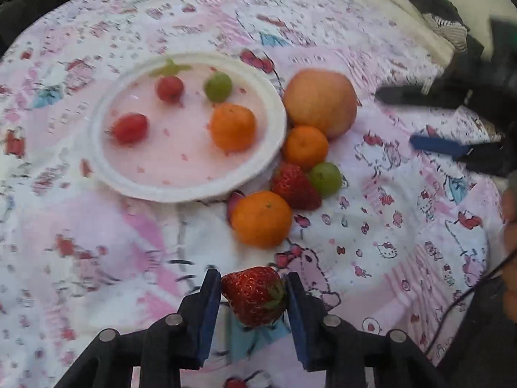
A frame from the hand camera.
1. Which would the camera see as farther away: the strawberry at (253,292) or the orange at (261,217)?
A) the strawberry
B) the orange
B
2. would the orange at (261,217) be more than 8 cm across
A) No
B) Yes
A
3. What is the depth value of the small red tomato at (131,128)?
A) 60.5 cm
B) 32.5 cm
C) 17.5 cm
C
